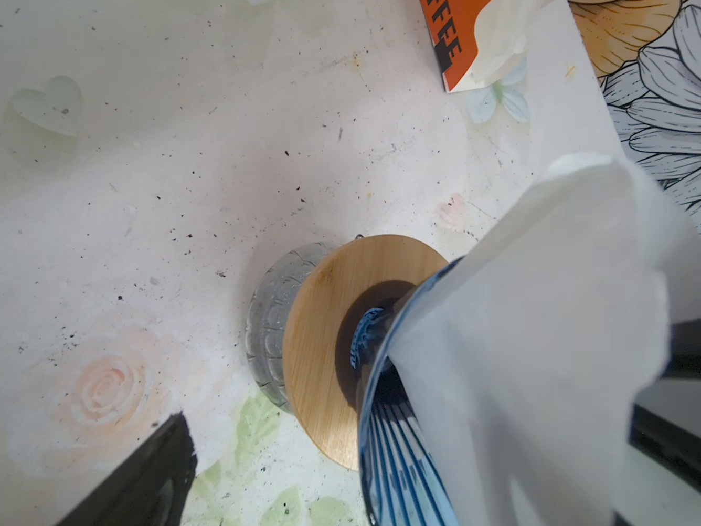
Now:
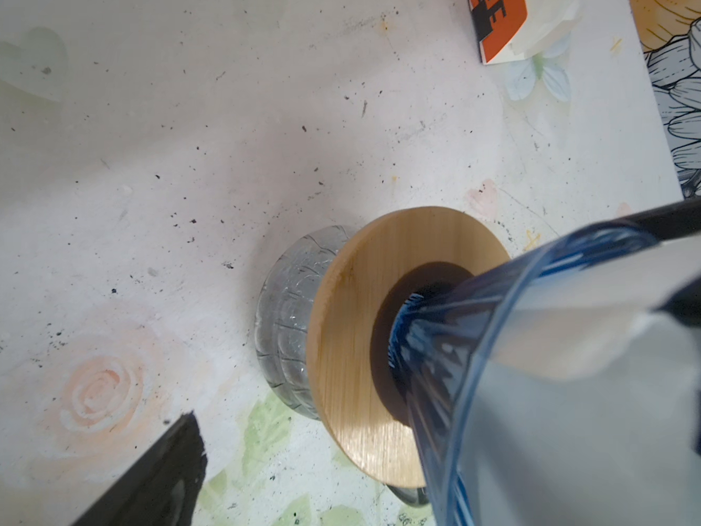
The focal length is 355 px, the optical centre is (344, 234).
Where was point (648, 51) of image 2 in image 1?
[604, 75]
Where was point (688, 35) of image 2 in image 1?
[637, 61]
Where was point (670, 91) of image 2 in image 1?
[627, 110]
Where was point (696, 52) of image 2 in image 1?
[645, 75]
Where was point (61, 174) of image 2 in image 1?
[75, 197]
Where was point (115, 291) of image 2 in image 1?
[121, 298]
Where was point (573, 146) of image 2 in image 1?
[535, 162]
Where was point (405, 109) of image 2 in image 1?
[377, 134]
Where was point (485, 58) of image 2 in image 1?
[447, 87]
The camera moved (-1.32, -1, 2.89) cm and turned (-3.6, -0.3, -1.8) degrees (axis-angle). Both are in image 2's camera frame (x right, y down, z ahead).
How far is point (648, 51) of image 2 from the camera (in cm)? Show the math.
In image 1: (604, 75)
Lens distortion: small, but non-square pixels can throw off triangulation
Depth by eye: about 44.7 cm
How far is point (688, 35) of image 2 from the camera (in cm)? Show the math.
In image 1: (637, 61)
Lens distortion: small, but non-square pixels can throw off triangulation
Depth by eye: about 41.3 cm
